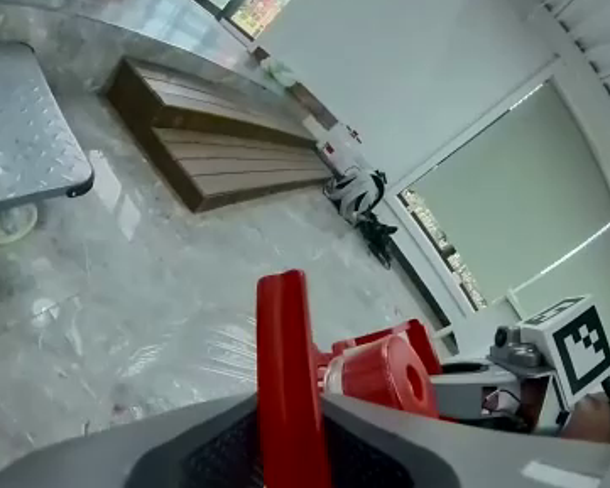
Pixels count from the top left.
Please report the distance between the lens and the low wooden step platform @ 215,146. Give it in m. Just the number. 1.040
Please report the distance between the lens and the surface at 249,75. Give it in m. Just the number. 1.571
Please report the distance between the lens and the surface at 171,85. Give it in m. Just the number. 0.873
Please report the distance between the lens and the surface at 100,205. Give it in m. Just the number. 0.583
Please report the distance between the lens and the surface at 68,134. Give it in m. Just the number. 0.414
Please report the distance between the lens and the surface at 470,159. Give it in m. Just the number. 2.370
